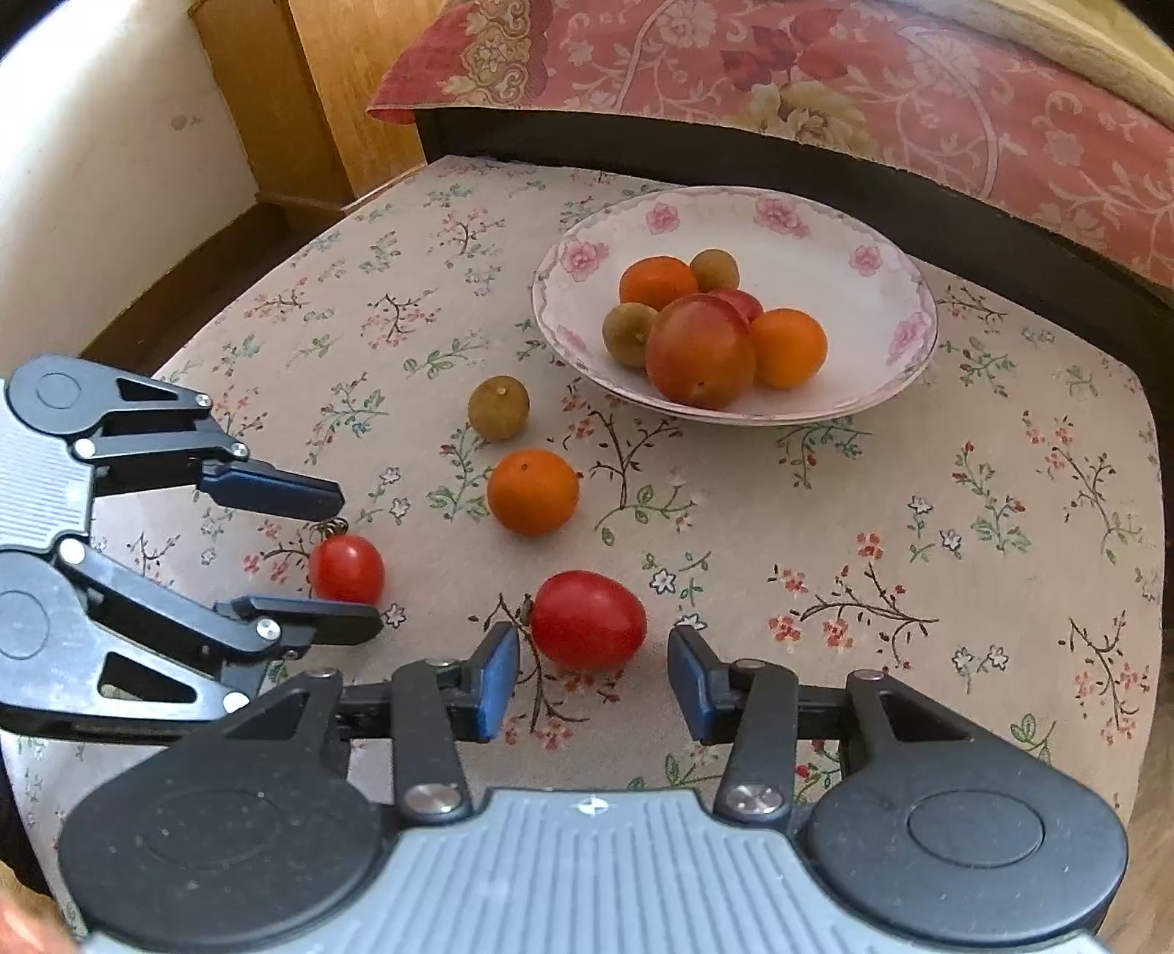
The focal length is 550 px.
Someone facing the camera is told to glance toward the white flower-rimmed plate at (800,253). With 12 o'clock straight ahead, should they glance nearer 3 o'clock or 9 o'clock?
9 o'clock
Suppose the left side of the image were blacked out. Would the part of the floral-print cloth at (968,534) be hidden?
no
